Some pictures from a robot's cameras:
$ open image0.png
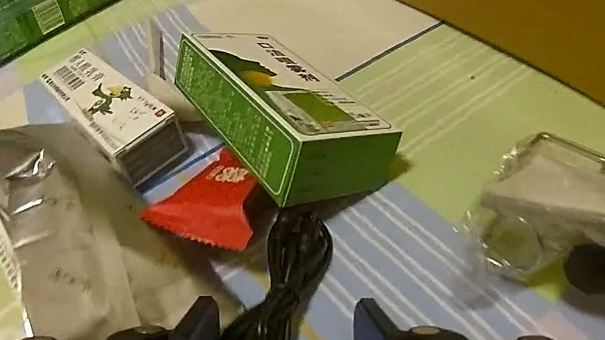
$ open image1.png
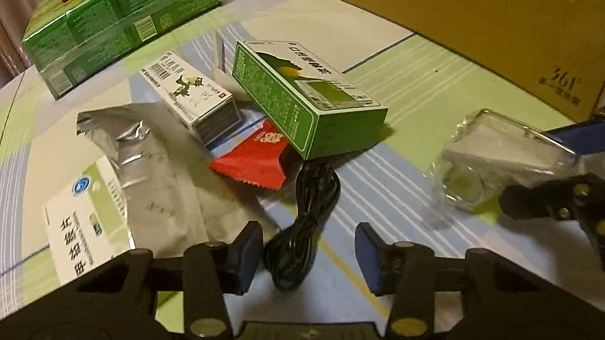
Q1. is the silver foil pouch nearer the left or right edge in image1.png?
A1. left

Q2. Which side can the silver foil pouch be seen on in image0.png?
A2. left

